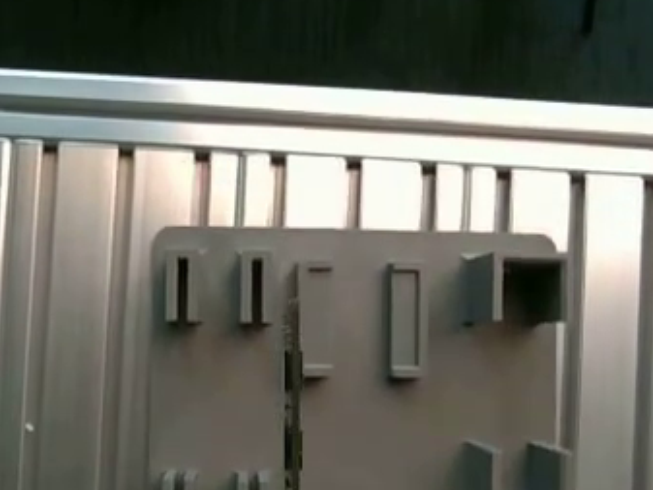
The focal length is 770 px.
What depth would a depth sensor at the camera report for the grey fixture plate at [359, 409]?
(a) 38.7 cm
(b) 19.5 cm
a
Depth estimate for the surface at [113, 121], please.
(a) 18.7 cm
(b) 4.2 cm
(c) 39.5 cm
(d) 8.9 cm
c
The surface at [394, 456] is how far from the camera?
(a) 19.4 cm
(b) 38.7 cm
b
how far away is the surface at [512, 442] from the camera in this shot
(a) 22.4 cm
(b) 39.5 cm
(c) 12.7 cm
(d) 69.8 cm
b
